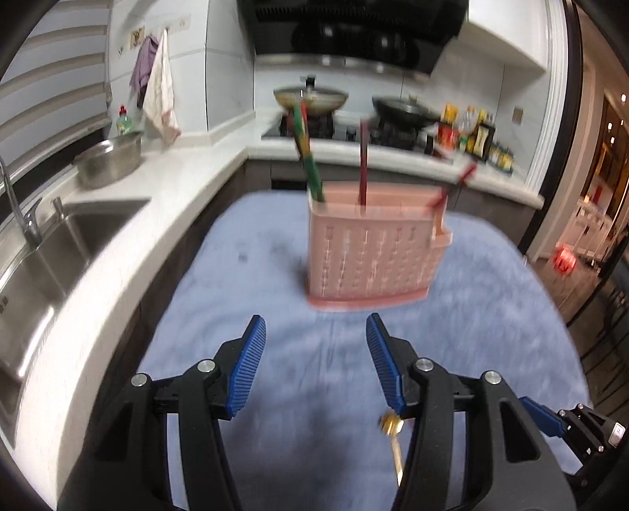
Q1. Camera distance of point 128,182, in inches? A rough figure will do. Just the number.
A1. 20

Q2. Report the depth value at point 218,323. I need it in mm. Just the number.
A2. 286

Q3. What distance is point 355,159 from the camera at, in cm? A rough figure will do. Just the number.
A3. 75

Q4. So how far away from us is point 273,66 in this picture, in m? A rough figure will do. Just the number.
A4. 0.98

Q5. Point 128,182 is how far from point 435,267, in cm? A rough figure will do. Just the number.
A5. 76

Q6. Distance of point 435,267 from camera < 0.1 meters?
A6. no

